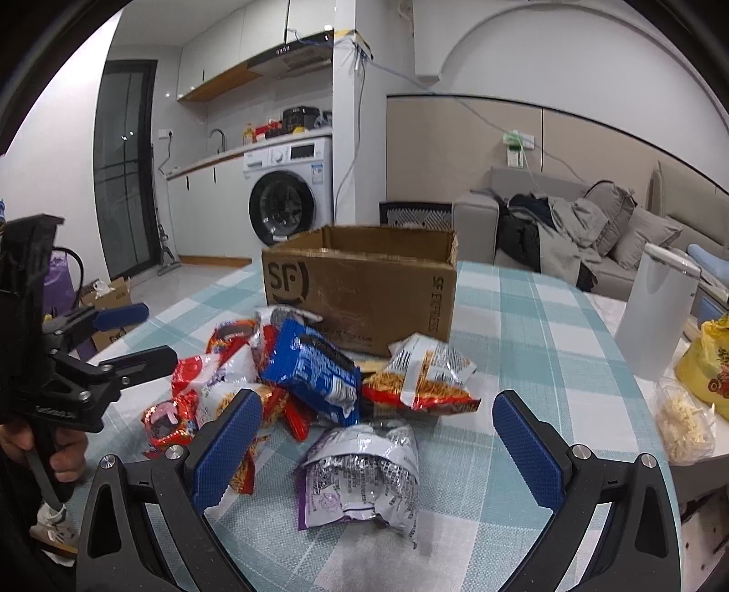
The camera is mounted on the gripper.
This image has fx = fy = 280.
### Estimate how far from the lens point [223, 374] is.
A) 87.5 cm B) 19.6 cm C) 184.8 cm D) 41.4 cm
B

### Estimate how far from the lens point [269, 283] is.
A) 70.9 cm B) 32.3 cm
B

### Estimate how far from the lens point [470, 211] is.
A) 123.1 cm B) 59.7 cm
A

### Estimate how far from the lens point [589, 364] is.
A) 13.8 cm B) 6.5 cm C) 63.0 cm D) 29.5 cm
D

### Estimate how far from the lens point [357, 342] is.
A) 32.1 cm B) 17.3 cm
A

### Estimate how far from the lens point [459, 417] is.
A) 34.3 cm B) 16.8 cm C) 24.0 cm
C

